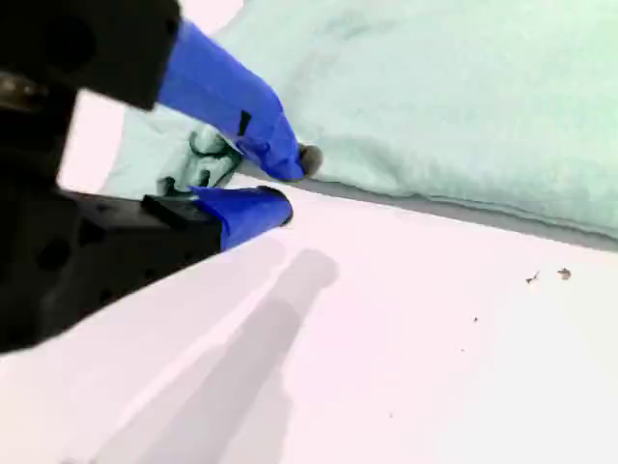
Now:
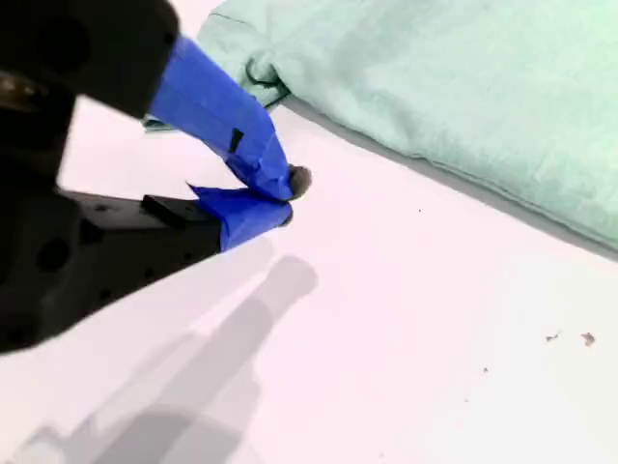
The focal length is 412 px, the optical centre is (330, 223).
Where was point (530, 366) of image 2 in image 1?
[519, 307]
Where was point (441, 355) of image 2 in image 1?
[440, 313]
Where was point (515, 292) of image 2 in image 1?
[494, 249]
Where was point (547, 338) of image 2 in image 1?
[528, 281]
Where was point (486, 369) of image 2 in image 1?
[481, 317]
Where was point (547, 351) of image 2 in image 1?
[531, 291]
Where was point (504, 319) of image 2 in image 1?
[489, 273]
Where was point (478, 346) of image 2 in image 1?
[471, 299]
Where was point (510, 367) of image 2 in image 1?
[502, 311]
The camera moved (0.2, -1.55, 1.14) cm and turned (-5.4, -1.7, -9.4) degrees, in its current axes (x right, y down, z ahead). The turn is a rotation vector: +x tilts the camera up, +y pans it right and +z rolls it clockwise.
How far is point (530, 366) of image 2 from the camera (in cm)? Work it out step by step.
Match in image 1: (519, 307)
Lens distortion: too large to triangulate
Depth ≈ 10.1 cm
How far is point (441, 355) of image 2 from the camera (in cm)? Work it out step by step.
Match in image 1: (440, 313)
Lens distortion: too large to triangulate
Depth ≈ 10.9 cm
